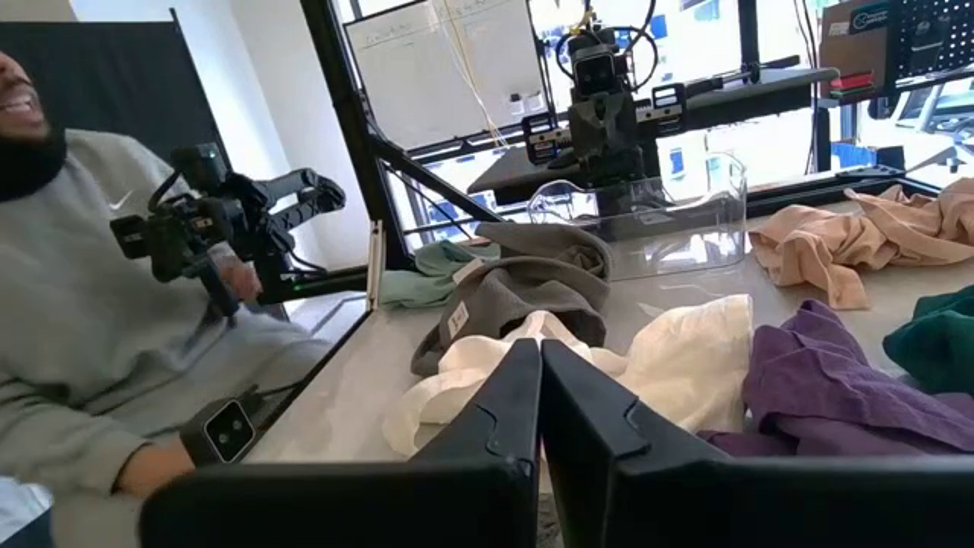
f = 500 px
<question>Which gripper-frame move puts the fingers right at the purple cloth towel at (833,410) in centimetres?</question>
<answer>15.3 cm to the right, then 8.9 cm down, then 10.5 cm forward</answer>
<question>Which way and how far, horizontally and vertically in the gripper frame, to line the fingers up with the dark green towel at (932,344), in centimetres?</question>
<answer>25.5 cm to the right, then 8.8 cm down</answer>
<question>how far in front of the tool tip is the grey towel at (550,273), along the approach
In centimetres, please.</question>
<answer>36.1 cm</answer>
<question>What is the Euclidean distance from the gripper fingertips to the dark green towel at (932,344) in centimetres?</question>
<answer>31.9 cm</answer>
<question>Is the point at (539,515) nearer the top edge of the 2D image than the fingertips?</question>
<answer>no</answer>
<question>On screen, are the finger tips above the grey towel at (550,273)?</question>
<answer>no</answer>
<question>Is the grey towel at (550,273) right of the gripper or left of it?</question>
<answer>right</answer>
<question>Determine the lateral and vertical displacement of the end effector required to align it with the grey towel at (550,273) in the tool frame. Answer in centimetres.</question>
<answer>4.2 cm to the right, then 11.2 cm down</answer>
